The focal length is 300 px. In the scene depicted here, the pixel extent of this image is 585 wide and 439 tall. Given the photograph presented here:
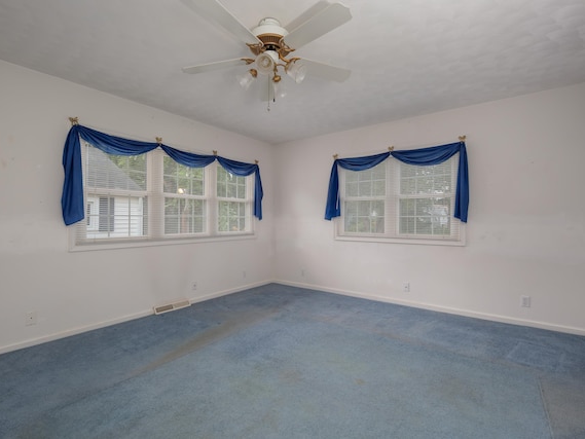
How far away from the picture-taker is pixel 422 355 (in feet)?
9.22

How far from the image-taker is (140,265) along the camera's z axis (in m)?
3.93

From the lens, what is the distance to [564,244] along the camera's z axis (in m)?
3.37

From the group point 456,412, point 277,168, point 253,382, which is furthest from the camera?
point 277,168

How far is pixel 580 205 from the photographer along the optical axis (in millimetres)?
3301

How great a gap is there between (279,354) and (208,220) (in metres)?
2.67

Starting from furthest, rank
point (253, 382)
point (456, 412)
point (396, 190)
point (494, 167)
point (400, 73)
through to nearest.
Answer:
point (396, 190)
point (494, 167)
point (400, 73)
point (253, 382)
point (456, 412)

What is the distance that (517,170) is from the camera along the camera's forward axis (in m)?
3.63

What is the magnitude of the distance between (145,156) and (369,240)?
3459mm

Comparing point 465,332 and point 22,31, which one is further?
point 465,332

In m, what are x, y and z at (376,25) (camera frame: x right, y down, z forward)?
(0.64, -1.48, 2.31)

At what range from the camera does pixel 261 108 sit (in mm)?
4050

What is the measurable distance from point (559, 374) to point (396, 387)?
1.40m

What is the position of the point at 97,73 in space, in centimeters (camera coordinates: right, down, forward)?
(-199, -149, 311)

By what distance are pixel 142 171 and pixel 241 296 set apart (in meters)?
2.37

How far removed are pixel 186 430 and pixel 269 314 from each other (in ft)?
7.24

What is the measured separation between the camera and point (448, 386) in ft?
7.54

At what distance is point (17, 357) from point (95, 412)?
147 cm

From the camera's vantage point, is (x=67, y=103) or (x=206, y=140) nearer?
(x=67, y=103)

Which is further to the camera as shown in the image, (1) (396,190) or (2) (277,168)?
(2) (277,168)

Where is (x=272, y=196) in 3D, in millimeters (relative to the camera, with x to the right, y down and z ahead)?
(-383, -447, 5976)

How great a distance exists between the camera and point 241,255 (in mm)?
5328

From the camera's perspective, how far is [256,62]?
2.28 meters
